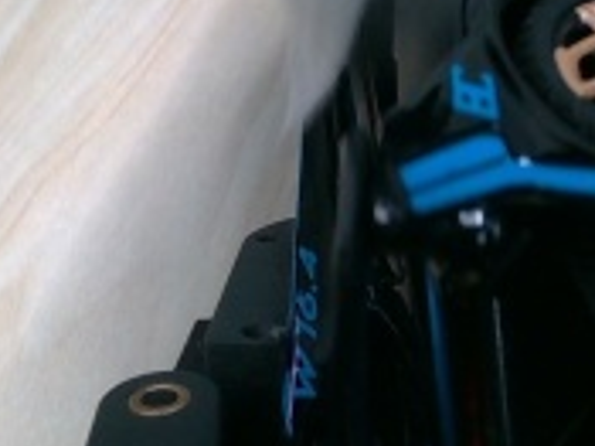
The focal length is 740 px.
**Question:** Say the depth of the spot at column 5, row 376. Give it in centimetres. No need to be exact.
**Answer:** 13 centimetres

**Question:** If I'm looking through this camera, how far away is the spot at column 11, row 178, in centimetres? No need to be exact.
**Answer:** 15 centimetres

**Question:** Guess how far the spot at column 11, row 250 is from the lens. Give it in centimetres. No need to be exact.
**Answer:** 15 centimetres

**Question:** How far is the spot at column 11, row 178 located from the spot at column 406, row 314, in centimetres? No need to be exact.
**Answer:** 11 centimetres

